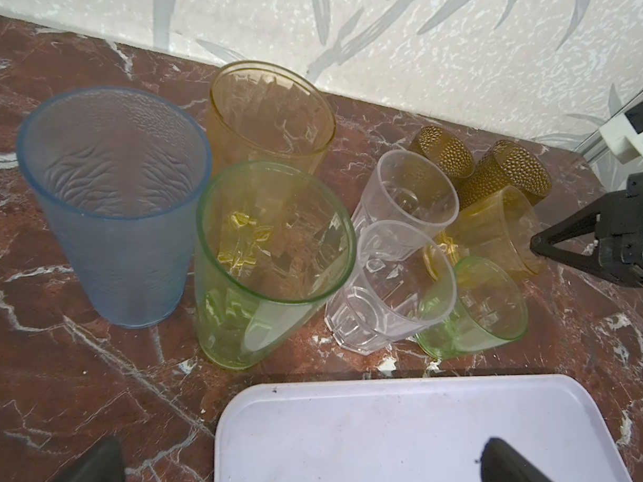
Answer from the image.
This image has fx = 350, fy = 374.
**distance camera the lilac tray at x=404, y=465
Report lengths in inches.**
10.8 in

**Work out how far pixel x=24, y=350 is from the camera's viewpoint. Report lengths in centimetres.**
22.3 cm

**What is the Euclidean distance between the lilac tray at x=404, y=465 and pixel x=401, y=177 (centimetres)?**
24.5 cm

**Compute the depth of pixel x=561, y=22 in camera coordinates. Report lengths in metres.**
0.555 m

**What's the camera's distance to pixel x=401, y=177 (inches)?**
14.5 in

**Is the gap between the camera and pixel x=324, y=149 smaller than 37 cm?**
yes

